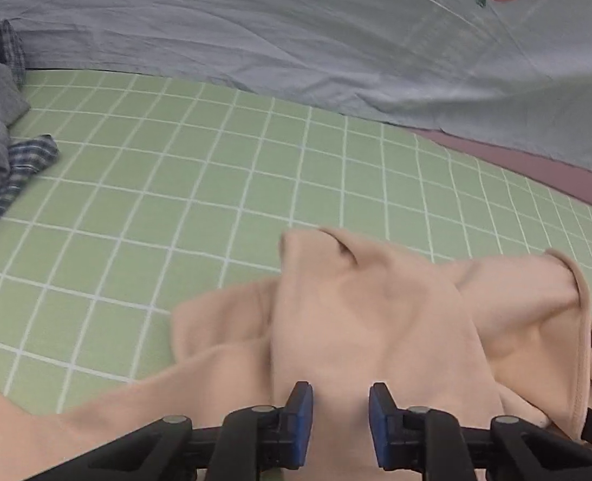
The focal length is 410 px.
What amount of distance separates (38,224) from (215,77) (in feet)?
0.770

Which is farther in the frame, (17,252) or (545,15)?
(545,15)

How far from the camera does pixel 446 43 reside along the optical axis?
1.144 ft

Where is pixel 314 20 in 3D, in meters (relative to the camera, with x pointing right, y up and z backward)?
(0.013, 0.220, -0.362)

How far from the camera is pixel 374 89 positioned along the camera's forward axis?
394mm

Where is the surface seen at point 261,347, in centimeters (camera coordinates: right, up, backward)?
(-1.6, -4.8, -17.8)

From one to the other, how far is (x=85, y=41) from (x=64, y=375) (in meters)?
0.368

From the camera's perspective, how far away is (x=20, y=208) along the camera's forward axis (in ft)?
0.833

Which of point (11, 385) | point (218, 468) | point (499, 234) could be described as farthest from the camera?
point (499, 234)

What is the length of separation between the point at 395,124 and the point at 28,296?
1.210 ft

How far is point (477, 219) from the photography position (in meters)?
0.349

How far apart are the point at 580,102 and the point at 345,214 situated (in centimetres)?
32.9

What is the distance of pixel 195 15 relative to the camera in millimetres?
368

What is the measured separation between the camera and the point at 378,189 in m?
0.340

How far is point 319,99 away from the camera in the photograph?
0.400 meters

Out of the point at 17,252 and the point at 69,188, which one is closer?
the point at 17,252

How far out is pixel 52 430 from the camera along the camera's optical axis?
6.55 inches

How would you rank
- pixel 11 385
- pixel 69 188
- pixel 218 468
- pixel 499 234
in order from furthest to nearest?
pixel 499 234 > pixel 69 188 > pixel 11 385 > pixel 218 468

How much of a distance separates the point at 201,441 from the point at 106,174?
0.857ft

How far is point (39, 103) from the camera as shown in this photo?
337 mm

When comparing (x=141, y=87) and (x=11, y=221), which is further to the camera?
(x=141, y=87)

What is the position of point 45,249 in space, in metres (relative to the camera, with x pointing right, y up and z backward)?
(-0.169, 0.000, -0.237)

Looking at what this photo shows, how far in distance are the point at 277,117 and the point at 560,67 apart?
29.6 centimetres
